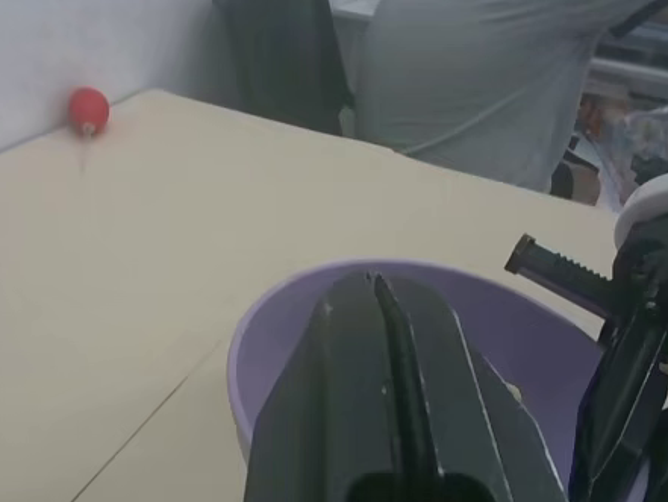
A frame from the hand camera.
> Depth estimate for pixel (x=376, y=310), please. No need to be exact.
77 mm
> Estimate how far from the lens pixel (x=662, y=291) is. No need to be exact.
179 mm
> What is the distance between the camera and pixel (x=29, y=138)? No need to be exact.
757 mm
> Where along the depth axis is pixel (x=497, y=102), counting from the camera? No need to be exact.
925 mm
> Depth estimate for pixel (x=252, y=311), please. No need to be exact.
222 mm
